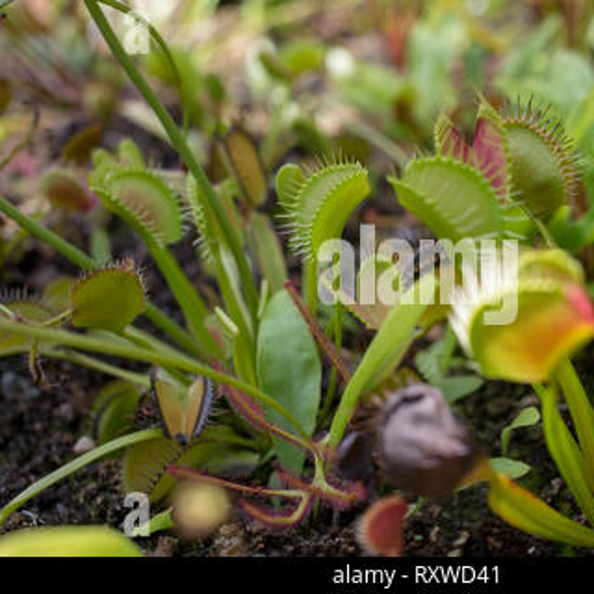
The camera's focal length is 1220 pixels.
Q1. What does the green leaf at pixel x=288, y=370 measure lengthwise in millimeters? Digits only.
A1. 41

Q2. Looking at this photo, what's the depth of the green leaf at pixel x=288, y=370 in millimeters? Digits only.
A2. 275

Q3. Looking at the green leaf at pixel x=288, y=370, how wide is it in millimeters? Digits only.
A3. 14

